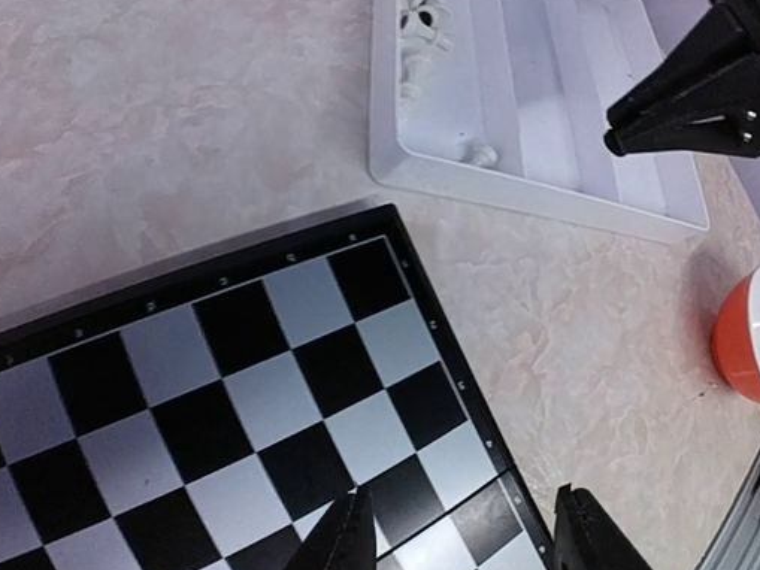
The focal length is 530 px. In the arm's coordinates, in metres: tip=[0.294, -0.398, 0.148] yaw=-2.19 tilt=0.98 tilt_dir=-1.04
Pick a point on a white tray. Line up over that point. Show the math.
White tray: at (553, 36)
Going straight down, the gripper lands at: (302, 486)
Gap right in the picture ≈ 0.173 m
Gap up in the picture ≈ 0.333 m
Picture right, in the arm's axes = (cos(yaw), sin(yaw)) = (cos(-2.19), sin(-2.19)) = (-0.580, -0.814)
Picture up, in the arm's axes = (-sin(yaw), cos(yaw)) = (0.814, -0.580)
Move = gap right × picture right + gap up × picture up = 0.173 × (-0.580, -0.814) + 0.333 × (0.814, -0.580) = (0.171, -0.334) m
Goal = tip + move = (0.294, -0.398) + (0.171, -0.334) = (0.465, -0.732) m
Length of the move = √(0.171² + (-0.334)²) = 0.375 m
Lined up before the move (within 0.02 m)? 0.375 ≥ 0.02, so no
